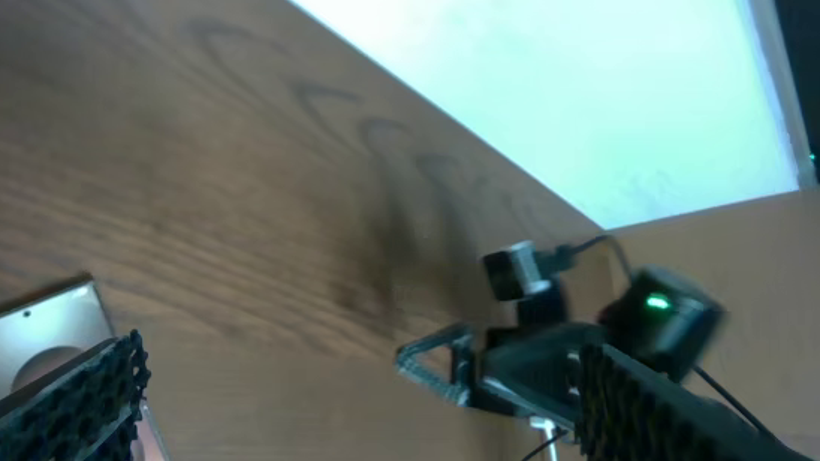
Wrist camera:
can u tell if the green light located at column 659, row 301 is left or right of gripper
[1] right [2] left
[1] right
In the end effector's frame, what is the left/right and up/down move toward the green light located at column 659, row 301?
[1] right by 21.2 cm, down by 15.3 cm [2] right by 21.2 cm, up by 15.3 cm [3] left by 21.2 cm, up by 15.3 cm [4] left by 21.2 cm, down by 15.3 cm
[1] right by 21.2 cm, down by 15.3 cm
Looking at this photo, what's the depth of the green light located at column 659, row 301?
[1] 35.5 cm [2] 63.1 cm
[1] 35.5 cm
